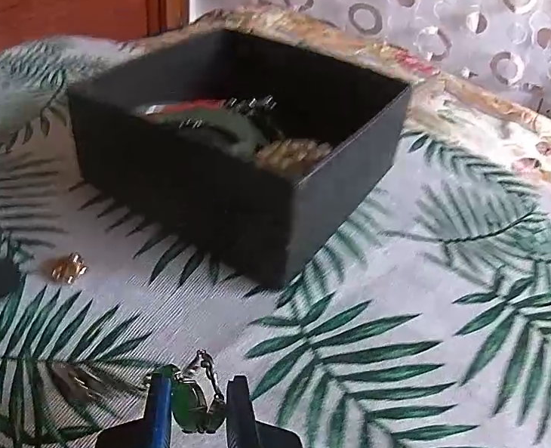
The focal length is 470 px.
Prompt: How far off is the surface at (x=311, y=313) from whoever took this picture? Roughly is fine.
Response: 18 cm

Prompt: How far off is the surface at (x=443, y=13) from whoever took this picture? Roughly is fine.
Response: 176 cm

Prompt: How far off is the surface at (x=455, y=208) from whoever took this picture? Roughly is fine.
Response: 25 cm

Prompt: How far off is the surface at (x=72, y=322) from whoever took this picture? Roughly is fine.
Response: 17 cm

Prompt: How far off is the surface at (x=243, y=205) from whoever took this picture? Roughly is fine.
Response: 17 cm

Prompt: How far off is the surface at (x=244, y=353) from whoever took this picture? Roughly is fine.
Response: 17 cm

